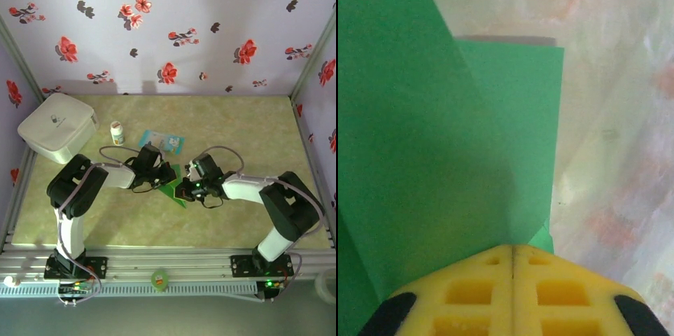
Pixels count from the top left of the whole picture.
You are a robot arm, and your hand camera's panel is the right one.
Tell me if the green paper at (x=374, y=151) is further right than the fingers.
No.
